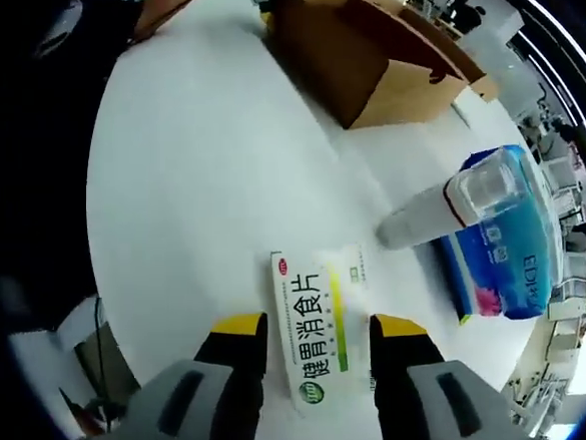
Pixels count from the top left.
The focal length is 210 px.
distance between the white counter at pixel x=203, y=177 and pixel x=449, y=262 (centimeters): 24.6
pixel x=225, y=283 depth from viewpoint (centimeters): 14.8
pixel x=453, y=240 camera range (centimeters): 15.4
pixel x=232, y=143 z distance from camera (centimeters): 18.0
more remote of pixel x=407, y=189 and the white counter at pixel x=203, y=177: pixel x=407, y=189
